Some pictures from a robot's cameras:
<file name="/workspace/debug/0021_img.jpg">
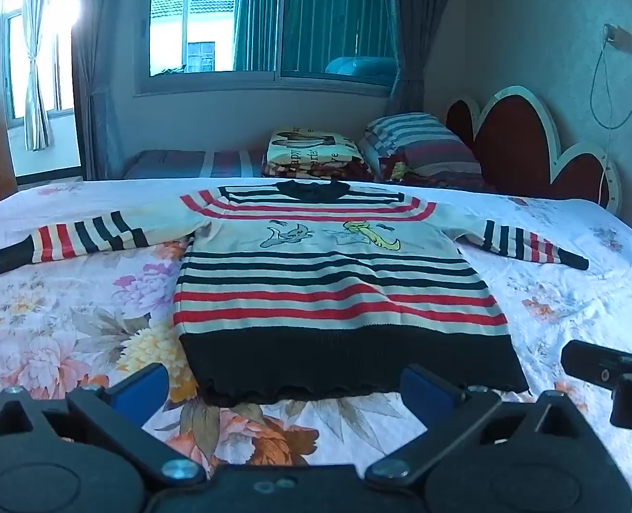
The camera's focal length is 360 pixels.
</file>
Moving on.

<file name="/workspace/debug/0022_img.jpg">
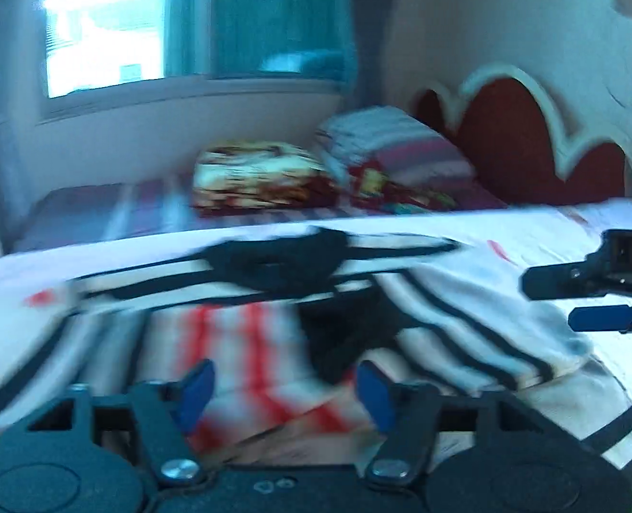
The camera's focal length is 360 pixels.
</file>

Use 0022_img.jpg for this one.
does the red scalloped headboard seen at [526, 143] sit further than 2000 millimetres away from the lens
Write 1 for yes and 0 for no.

0

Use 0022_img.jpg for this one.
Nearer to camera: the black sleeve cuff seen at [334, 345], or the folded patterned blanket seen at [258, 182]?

The black sleeve cuff.

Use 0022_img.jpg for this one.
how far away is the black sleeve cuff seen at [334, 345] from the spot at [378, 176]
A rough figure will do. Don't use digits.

One thousand one hundred forty-seven millimetres.

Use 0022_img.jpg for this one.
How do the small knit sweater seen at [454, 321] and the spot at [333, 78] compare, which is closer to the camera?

The small knit sweater seen at [454, 321].

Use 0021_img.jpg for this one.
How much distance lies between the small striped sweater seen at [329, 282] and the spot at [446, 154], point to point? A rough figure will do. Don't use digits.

One thousand four hundred twenty millimetres.

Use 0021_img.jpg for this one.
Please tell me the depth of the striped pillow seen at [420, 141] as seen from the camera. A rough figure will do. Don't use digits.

One thousand six hundred sixty-four millimetres.

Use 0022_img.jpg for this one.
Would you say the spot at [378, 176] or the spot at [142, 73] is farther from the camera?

The spot at [142, 73].

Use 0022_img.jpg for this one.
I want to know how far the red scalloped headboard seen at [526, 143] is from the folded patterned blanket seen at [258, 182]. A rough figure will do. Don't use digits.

One thousand one hundred eleven millimetres.

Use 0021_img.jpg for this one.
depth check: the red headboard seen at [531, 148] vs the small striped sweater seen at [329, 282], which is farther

The red headboard.

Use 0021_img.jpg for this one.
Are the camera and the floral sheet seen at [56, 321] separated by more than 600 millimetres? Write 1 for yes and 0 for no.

0

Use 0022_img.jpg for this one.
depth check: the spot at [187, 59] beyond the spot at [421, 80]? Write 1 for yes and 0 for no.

0

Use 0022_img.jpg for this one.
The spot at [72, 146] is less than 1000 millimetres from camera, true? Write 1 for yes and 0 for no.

0

